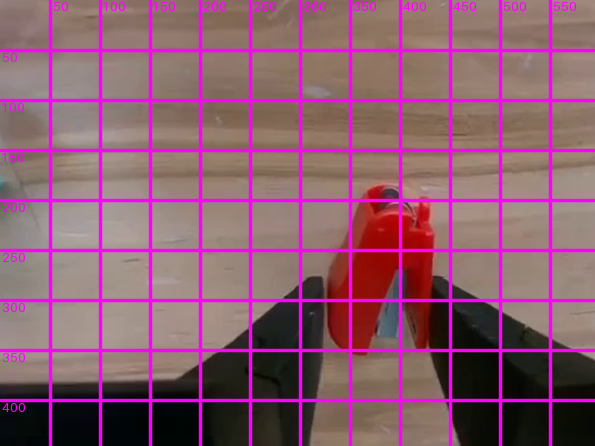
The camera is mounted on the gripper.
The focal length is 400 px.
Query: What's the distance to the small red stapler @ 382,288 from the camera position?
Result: 0.096 metres
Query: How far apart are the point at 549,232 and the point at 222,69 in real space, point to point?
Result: 0.091 metres
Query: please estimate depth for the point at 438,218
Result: 0.100 metres
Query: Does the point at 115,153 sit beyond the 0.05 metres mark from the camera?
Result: Yep
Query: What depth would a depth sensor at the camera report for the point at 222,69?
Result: 0.092 metres
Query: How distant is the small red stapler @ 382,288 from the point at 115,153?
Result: 0.073 metres
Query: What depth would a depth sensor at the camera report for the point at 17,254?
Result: 0.116 metres
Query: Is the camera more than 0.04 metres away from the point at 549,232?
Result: Yep
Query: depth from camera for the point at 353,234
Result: 0.098 metres
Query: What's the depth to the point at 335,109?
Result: 0.092 metres
